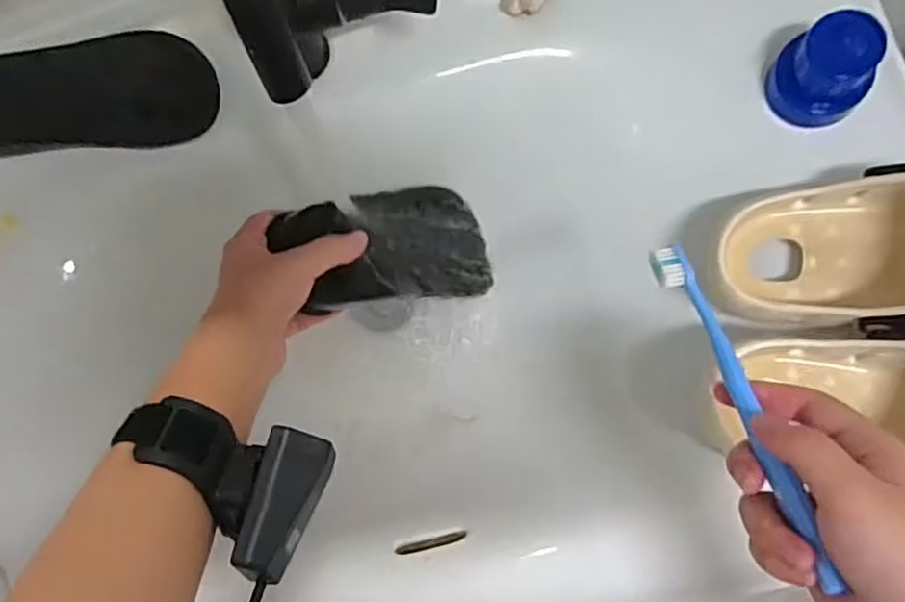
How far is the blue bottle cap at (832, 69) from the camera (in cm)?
43.5
